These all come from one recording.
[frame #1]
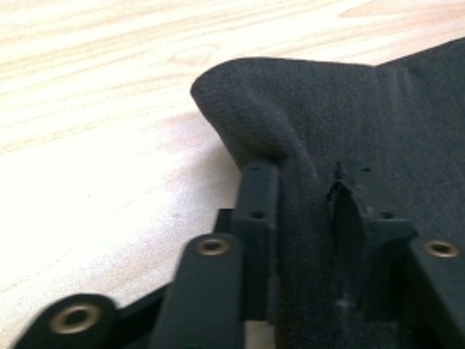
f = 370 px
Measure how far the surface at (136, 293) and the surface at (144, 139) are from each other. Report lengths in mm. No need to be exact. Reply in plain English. Taking depth into account, the surface at (136, 293) and the surface at (144, 139) are 54 mm apart.
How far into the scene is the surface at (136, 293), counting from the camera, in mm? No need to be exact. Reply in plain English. In this image, the depth of the surface at (136, 293) is roughly 116 mm.
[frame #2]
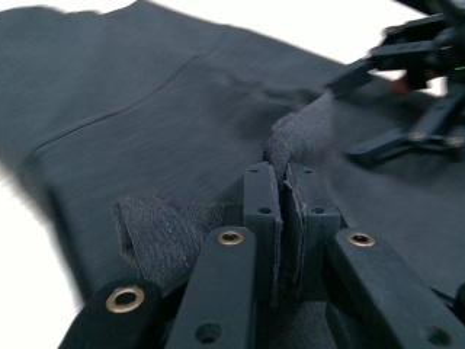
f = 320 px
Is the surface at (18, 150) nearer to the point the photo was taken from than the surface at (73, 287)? No
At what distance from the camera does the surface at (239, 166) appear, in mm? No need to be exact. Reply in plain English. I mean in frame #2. The camera sees the surface at (239, 166) at a depth of 221 mm.
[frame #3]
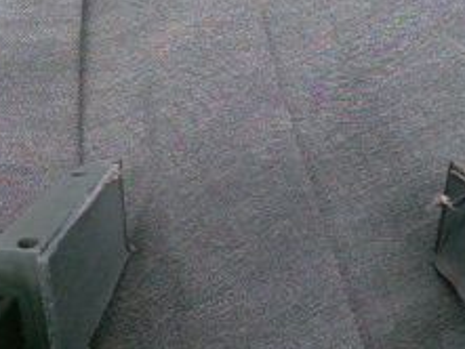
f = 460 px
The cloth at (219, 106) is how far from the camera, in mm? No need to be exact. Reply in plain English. Relative to the camera, the cloth at (219, 106) sits at a depth of 123 mm.
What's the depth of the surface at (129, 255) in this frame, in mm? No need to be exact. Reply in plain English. The distance from the camera to the surface at (129, 255) comes out to 99 mm.
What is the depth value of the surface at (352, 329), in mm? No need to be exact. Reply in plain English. The camera sees the surface at (352, 329) at a depth of 96 mm.
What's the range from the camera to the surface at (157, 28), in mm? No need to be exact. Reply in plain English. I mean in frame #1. Measured from the camera, the surface at (157, 28) is 166 mm away.
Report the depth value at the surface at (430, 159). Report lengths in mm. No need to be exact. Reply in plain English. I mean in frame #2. The distance between the lens and the surface at (430, 159) is 234 mm.
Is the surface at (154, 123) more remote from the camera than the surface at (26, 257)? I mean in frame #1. Yes
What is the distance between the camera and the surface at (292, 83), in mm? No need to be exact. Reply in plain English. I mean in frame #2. The camera sees the surface at (292, 83) at a depth of 284 mm.
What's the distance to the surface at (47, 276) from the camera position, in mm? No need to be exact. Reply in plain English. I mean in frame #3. The surface at (47, 276) appears at a camera distance of 63 mm.
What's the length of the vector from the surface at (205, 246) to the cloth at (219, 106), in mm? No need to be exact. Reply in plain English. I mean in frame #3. A string stretched from the surface at (205, 246) to the cloth at (219, 106) would measure 39 mm.
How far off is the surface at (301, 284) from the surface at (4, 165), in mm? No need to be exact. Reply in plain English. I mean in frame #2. As the crow flies, the surface at (4, 165) to the surface at (301, 284) is 205 mm.
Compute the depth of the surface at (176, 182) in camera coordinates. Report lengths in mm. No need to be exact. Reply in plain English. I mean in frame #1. In camera coordinates, the surface at (176, 182) has a depth of 133 mm.
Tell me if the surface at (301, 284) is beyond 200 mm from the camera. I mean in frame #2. No
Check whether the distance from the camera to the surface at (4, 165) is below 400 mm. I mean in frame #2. Yes
